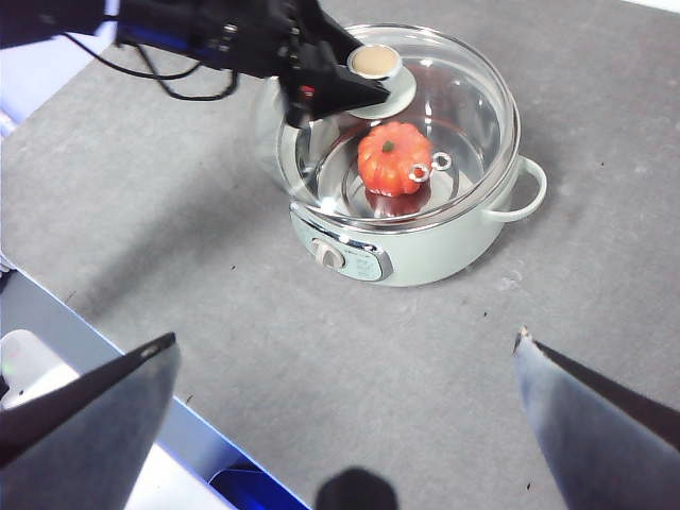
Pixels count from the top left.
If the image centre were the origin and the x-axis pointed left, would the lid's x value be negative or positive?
negative
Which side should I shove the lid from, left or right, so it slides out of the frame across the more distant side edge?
right
